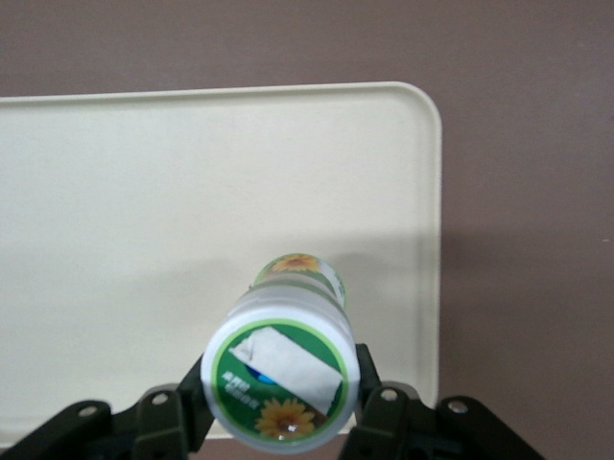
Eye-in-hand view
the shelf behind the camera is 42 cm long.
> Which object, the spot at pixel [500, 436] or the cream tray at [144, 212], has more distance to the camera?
The cream tray at [144, 212].
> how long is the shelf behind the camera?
42 cm
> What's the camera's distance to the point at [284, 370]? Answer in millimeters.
112 mm.
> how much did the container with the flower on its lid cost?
can't tell from the photo
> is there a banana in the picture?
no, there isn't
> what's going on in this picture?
a black gripper is around a white container with a green flower label, above a cream tray on a brown surface.
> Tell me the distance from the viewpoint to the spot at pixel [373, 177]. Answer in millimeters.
276 mm.
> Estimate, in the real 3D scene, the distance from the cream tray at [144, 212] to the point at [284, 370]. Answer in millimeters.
212 mm.
